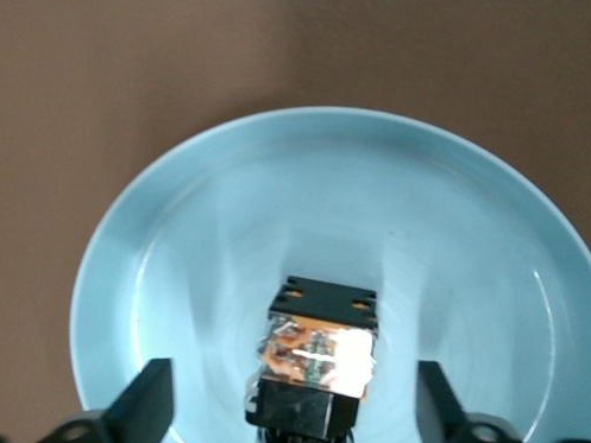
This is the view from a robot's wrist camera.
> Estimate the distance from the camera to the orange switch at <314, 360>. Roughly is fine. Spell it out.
Six inches.
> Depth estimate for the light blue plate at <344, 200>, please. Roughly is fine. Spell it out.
Six inches.
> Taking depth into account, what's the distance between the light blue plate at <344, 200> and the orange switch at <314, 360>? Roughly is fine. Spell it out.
Two inches.
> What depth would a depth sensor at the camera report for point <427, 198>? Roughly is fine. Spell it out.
Six inches.
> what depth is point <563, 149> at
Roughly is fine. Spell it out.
Five inches.
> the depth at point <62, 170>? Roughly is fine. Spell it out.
Seven inches.
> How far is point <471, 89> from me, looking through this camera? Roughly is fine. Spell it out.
Five inches.
